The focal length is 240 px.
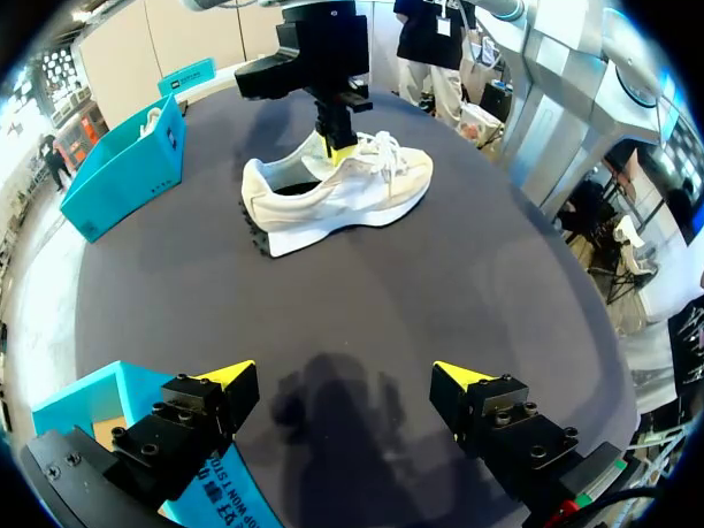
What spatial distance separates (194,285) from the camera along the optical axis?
0.285 meters

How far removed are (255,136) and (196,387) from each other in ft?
1.833

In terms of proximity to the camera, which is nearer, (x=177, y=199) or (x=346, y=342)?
(x=346, y=342)

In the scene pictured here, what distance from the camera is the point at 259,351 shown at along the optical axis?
0.814ft

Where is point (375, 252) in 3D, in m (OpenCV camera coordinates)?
(0.031, -0.015, 0.319)

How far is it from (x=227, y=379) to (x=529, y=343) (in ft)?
1.148

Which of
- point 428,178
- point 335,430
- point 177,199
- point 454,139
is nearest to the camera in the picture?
point 335,430

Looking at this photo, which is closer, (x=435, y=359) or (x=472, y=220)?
(x=435, y=359)

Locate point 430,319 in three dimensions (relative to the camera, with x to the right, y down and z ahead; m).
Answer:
(0.094, 0.065, 0.275)

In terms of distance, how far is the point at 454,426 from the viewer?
0.072 m

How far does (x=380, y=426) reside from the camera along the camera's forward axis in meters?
0.212

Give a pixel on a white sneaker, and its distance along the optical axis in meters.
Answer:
[337, 193], 0.268 meters

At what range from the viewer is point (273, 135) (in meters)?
0.474

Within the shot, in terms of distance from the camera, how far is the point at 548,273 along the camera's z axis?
0.315 m

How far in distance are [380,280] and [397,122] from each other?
1.410 ft

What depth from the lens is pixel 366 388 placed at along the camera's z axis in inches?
9.18

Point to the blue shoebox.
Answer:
(96, 412)

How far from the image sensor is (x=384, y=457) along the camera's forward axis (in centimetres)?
19.3

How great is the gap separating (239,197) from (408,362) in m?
0.357
